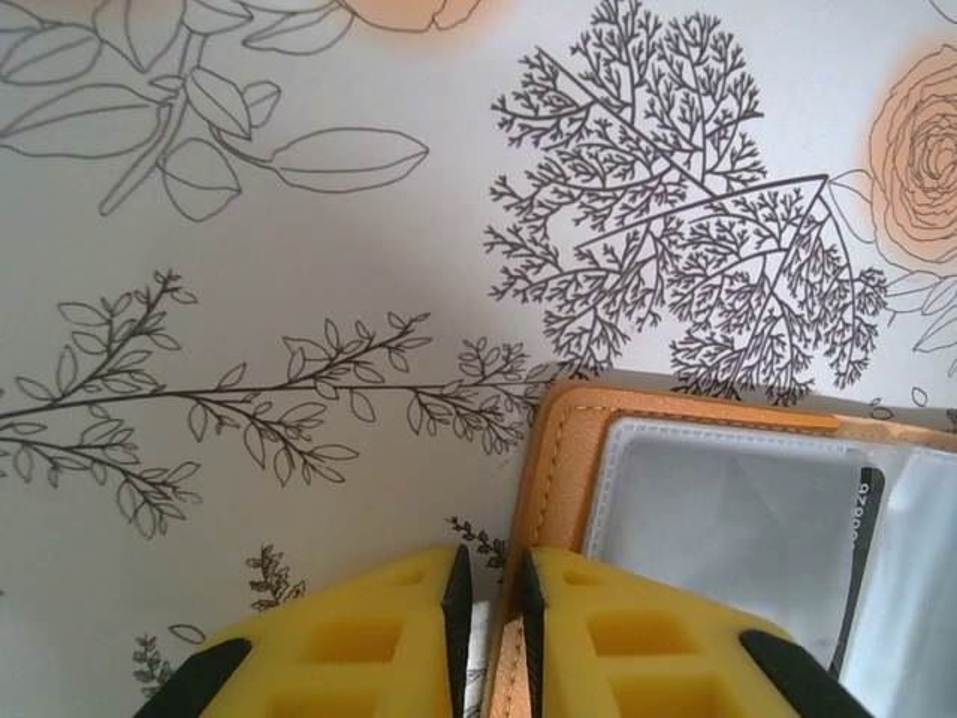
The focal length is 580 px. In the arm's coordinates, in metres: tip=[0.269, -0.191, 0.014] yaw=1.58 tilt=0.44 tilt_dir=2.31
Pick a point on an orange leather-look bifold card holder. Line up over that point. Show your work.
Orange leather-look bifold card holder: at (709, 497)
Spot straight below the gripper: (491, 568)
Error right in the image ~ 0.039 m
Error up in the image ~ 0.008 m
Image right, in the arm's axes = (cos(yaw), sin(yaw)) = (cos(1.58), sin(1.58)) = (-0.009, 1.000)
Image up, in the arm's axes = (-sin(yaw), cos(yaw)) = (-1.000, -0.009)
Move = error right * image right + error up * image up = 0.039 * (-0.009, 1.000) + 0.008 * (-1.000, -0.009) = (-0.008, 0.039) m
Goal = tip + move = (0.269, -0.191) + (-0.008, 0.039) = (0.261, -0.152) m
Length of the move = sqrt((-0.008)**2 + 0.039**2) = 0.040 m
Lined up before moving (within 0.02 m)? 0.040 >= 0.02, so no
